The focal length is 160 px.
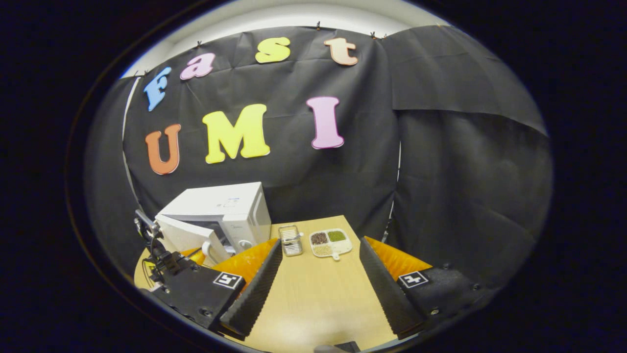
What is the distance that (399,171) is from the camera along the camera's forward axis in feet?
2.851

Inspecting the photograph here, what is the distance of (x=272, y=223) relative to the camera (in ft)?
2.815

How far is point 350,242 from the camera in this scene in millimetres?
563

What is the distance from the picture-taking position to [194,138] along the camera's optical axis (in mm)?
600

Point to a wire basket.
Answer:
(292, 240)

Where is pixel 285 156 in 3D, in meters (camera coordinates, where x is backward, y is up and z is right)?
(-0.760, 0.139, -0.149)

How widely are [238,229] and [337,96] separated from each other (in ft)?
2.623

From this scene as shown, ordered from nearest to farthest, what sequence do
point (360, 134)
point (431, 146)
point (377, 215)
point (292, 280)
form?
point (292, 280) < point (431, 146) < point (360, 134) < point (377, 215)

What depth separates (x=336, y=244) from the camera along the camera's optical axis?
55.6cm

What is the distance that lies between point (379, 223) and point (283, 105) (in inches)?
40.50

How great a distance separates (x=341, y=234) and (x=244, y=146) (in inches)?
25.95

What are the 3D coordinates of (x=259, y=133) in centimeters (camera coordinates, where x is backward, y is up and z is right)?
(-70.7, 26.8, -27.9)

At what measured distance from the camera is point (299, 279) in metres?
0.412

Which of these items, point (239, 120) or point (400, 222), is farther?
point (400, 222)

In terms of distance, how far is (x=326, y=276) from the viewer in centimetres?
42.3

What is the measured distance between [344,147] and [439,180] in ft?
1.763

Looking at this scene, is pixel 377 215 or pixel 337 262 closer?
pixel 337 262

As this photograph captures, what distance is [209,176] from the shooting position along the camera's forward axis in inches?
27.56
